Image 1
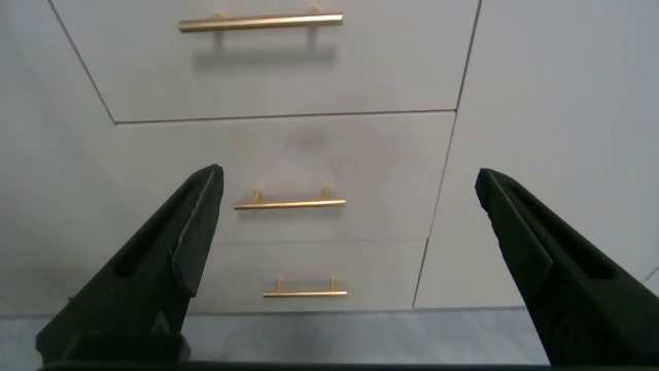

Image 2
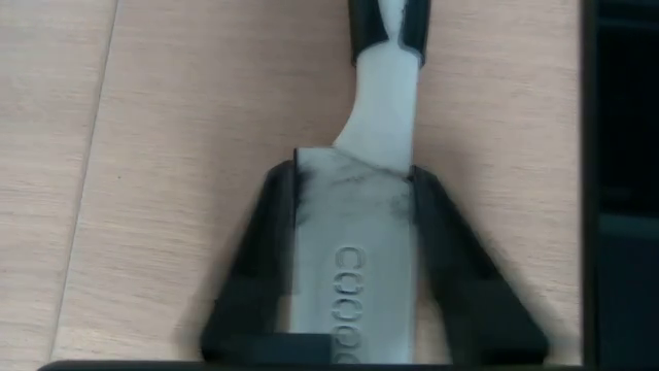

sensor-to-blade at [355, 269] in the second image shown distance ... 0.12 m
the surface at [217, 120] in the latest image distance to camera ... 0.14 m
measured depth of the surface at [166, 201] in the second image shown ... 0.13 m
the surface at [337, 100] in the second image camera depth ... 0.14 m
